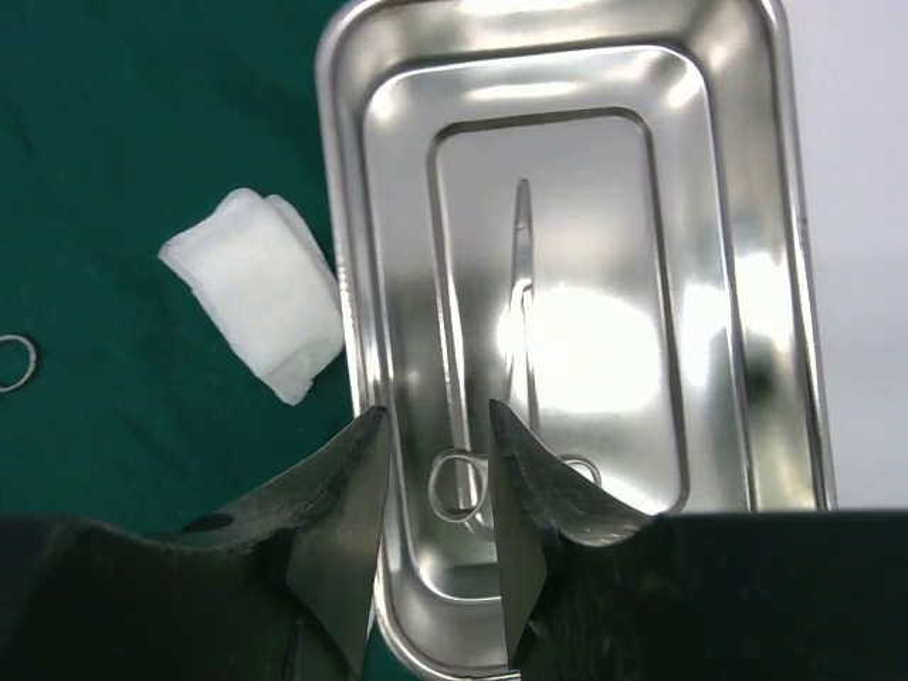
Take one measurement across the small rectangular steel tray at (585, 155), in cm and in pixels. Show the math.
Physical size ≈ 16.4 cm
Edges: (348, 346), (810, 300)
Apparent size = sqrt((810 - 348)^2 + (346 - 300)^2) = 464 px
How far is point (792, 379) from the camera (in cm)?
20.2
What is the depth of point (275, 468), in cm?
24.0
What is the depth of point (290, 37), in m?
0.234
